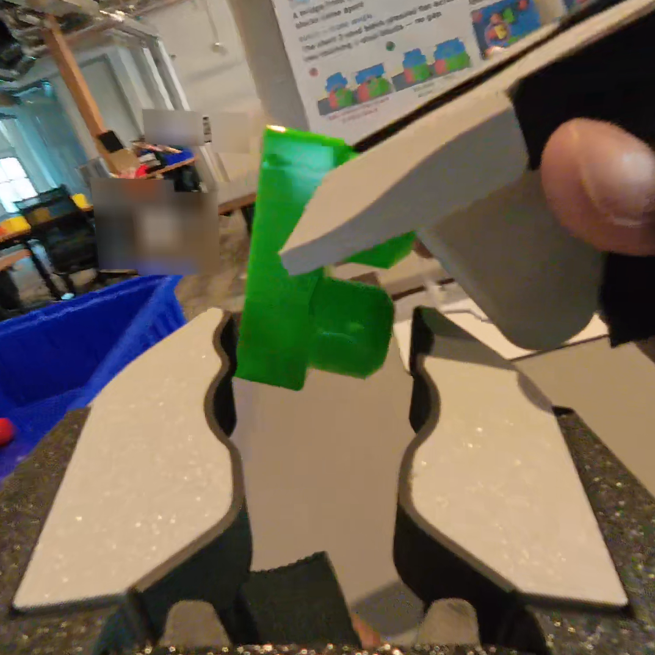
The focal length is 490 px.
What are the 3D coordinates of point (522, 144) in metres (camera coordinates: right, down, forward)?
(0.034, -0.032, 0.089)

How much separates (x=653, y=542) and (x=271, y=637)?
0.182 feet

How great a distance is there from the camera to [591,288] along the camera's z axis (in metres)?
0.111

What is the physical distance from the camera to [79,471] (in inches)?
3.16

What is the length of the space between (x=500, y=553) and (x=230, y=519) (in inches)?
1.55

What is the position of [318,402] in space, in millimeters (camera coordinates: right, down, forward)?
(-7, 64, 398)

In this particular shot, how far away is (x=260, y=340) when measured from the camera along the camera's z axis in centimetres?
12.5

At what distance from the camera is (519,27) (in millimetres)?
393

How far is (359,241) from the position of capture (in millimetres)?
104

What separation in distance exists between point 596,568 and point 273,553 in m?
0.238

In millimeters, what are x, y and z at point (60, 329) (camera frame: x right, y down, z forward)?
(-301, 6, 553)

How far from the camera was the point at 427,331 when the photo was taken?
12.5 cm

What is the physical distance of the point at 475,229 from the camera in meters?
0.104

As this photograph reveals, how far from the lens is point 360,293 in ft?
0.421

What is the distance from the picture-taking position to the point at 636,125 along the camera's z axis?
0.084m
